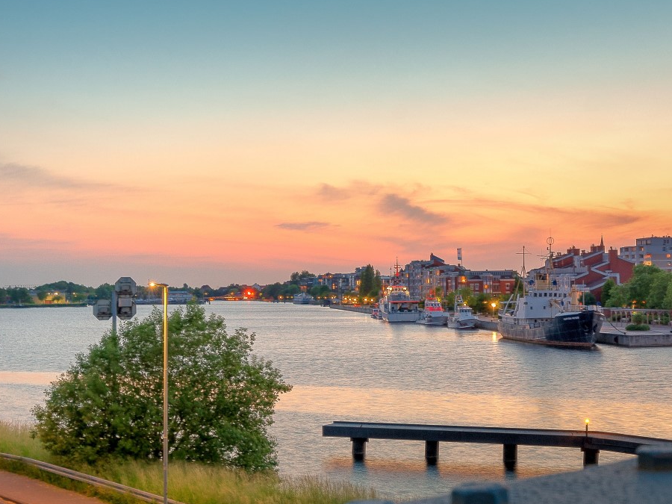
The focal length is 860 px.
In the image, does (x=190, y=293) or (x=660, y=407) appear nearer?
(x=190, y=293)

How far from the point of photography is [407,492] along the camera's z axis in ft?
113

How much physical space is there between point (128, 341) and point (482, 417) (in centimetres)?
2769

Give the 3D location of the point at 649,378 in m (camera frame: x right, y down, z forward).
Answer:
(25.95, 10.52, 69.97)

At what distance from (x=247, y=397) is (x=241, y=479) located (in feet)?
17.9

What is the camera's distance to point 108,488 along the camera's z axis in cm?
2638

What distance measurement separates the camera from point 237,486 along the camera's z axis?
86.3 feet

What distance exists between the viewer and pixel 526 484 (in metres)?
4.08

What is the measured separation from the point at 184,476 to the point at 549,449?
23.5 meters

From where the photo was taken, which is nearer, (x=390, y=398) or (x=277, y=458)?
(x=277, y=458)

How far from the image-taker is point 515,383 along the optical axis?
71504 mm

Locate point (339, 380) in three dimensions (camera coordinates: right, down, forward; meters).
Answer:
(0.38, 11.10, 74.69)

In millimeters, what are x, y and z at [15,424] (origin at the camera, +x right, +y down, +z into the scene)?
(-19115, 10319, 52973)

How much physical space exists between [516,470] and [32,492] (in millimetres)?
22218

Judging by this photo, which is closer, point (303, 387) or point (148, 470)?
point (148, 470)

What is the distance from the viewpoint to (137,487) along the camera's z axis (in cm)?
2725

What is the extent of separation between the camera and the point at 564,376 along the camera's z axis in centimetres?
7410

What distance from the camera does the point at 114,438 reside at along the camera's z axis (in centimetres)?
3186

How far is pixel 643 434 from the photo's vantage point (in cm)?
4331

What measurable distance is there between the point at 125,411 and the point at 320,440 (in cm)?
1629

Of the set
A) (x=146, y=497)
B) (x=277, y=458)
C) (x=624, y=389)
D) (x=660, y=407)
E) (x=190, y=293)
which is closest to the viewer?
(x=146, y=497)

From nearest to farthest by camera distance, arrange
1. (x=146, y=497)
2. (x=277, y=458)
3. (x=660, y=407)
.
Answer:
(x=146, y=497)
(x=277, y=458)
(x=660, y=407)

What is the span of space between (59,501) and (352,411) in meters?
32.3
